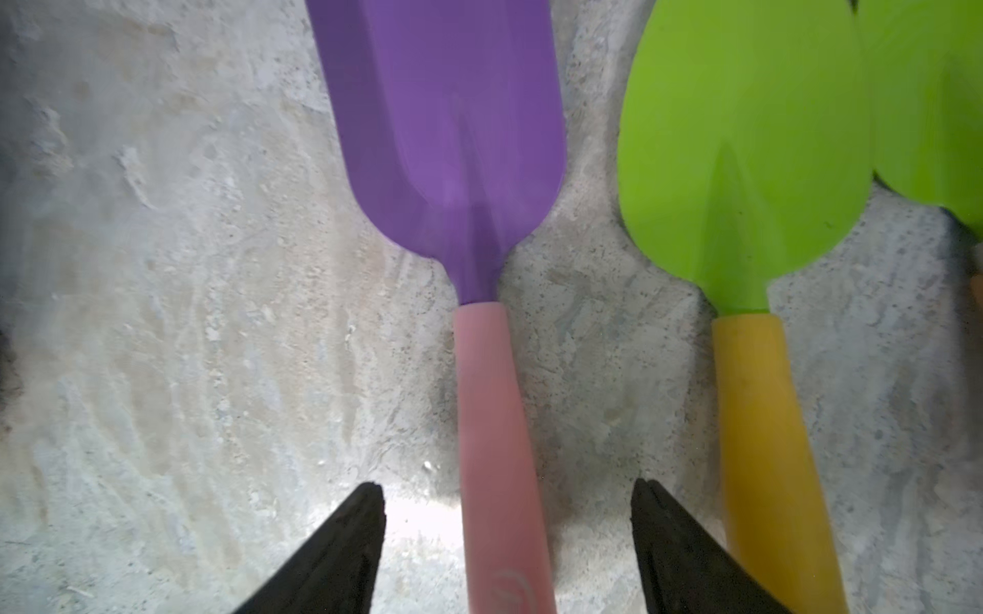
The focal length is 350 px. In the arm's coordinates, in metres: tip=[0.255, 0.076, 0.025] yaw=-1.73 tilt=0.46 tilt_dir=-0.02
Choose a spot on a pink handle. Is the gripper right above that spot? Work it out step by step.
Pink handle: pixel (507, 555)
Where the gripper would land: (500, 501)
Gap right in the picture ≈ 0.003 m
Gap up in the picture ≈ -0.011 m
Picture right, in the arm's axes = (cos(yaw), sin(yaw)) = (cos(-1.73), sin(-1.73)) = (-0.159, -0.987)
Picture up, in the arm's axes = (-sin(yaw), cos(yaw)) = (0.987, -0.159)
Move = gap right × picture right + gap up × picture up = 0.003 × (-0.159, -0.987) + (-0.011) × (0.987, -0.159) = (-0.011, -0.001) m
Goal = tip + move = (0.255, 0.076) + (-0.011, -0.001) = (0.244, 0.075) m
Distance to move = √((-0.011)² + (-0.001)²) = 0.011 m
Lined up (within 0.02 m)? 0.011 < 0.02, so yes
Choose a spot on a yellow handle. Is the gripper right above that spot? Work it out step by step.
Yellow handle: pixel (776, 521)
Where the gripper would land: (500, 501)
Gap right in the picture ≈ 0.069 m
Gap up in the picture ≈ 0.001 m
Picture right, in the arm's axes = (cos(yaw), sin(yaw)) = (cos(-1.73), sin(-1.73)) = (-0.159, -0.987)
Picture up, in the arm's axes = (-sin(yaw), cos(yaw)) = (0.987, -0.159)
Move = gap right × picture right + gap up × picture up = 0.069 × (-0.159, -0.987) + 0.001 × (0.987, -0.159) = (-0.010, -0.068) m
Goal = tip + move = (0.255, 0.076) + (-0.010, -0.068) = (0.245, 0.008) m
Distance to move = √((-0.010)² + (-0.068)²) = 0.069 m
Lined up (within 0.02 m)? 0.069 ≥ 0.02, so no
